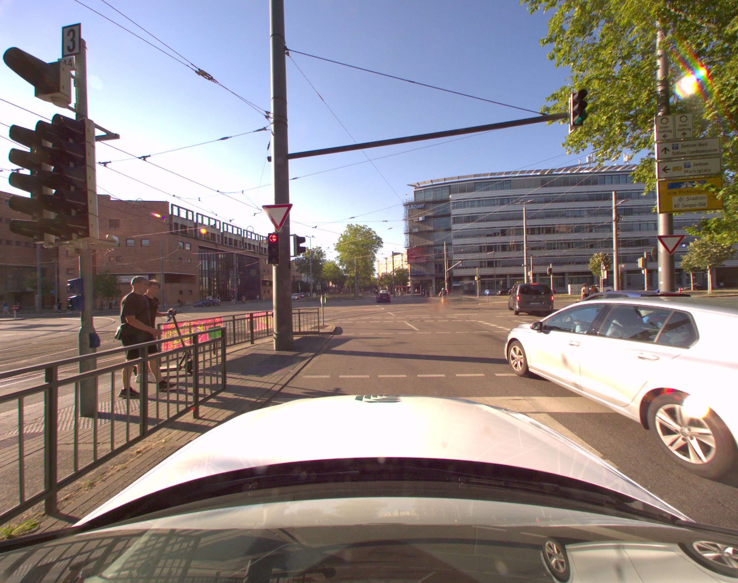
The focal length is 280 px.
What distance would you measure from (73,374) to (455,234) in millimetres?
60765

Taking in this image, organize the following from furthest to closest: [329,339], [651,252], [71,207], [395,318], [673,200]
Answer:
[651,252] → [395,318] → [673,200] → [329,339] → [71,207]

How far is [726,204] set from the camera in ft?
38.1

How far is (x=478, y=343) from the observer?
7.84 metres

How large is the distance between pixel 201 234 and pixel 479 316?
2607 inches

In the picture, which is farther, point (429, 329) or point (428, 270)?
point (428, 270)

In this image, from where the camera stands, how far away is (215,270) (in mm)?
64192

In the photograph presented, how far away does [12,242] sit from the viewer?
50.1 metres

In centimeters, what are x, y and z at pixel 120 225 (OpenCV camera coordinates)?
(-4782, -1196, 5199)

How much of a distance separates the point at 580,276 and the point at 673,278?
19.0 m

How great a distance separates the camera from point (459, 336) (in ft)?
29.7

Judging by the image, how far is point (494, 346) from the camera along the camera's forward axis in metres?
7.48

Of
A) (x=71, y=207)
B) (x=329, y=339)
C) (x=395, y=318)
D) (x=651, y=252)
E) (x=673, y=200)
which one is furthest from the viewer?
(x=651, y=252)

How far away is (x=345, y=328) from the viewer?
11775mm

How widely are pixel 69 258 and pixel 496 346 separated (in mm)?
73813

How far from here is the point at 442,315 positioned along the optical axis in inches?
656

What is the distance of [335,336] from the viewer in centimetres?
977

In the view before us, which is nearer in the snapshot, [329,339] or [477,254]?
[329,339]

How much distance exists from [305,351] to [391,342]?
2.58m

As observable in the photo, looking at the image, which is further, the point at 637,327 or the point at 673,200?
the point at 673,200

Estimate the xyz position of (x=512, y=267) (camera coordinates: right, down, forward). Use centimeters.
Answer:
(2904, -465, 5813)

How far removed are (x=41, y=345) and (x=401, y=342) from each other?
13.1 m

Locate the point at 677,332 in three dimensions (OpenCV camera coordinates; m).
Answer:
(2.85, 0.39, 2.59)
